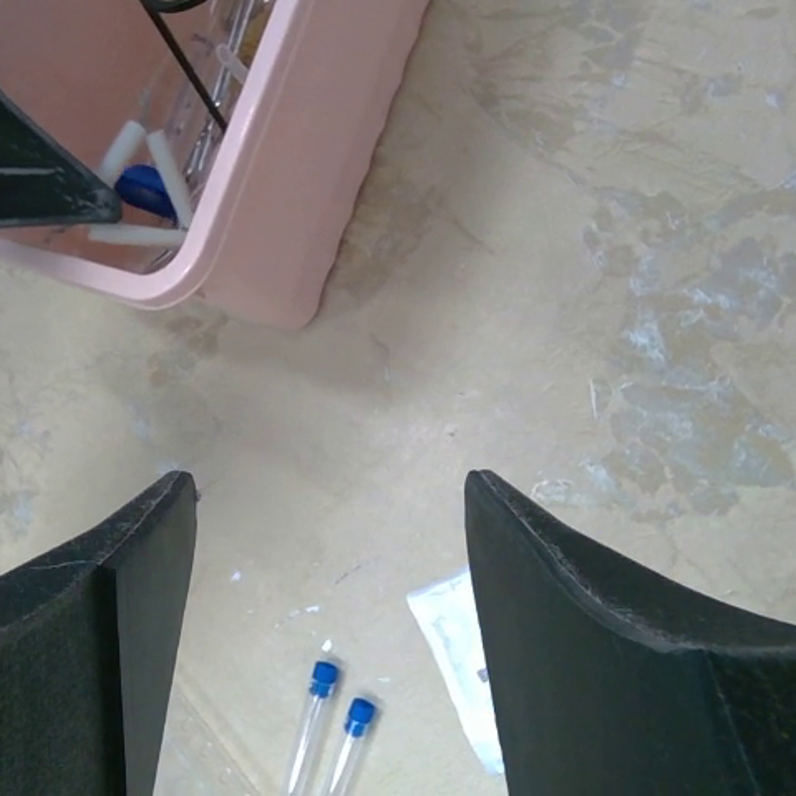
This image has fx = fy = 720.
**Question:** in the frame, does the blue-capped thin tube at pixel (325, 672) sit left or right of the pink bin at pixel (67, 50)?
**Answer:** right

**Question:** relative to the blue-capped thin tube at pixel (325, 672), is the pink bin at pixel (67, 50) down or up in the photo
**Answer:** up

